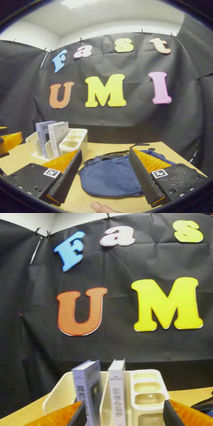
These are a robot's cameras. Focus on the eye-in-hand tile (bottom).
Camera distance of the surface at [29, 395]?
=> Approx. 81.3 cm.
Camera-to-white-spined book located at [117, 395] range?
=> Approx. 32.9 cm.
how far is the grey-blue hardcover book located at [90, 395] from the cream plastic bookshelf located at [150, 400] in real life
=> Approx. 16.5 cm.
What's the depth to the surface at [91, 332]?
=> Approx. 81.4 cm.
is the cream plastic bookshelf located at [150, 400] closer than 61 cm to the camera
(yes/no)
=> Yes.
Say the depth of the grey-blue hardcover book located at [90, 395].
=> Approx. 35.8 cm.
Depth estimate for the surface at [158, 387], please.
=> Approx. 40.1 cm.
